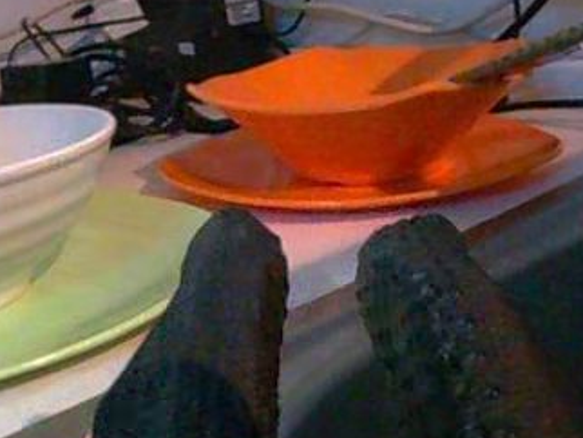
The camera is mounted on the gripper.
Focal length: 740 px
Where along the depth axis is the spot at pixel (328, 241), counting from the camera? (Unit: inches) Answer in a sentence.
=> The image puts the spot at pixel (328, 241) at a depth of 13.6 inches.
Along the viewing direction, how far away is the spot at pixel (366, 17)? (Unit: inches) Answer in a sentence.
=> The estimated depth of the spot at pixel (366, 17) from the camera is 24.8 inches.
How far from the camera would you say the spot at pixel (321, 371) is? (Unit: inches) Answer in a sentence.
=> The estimated depth of the spot at pixel (321, 371) from the camera is 9.7 inches.
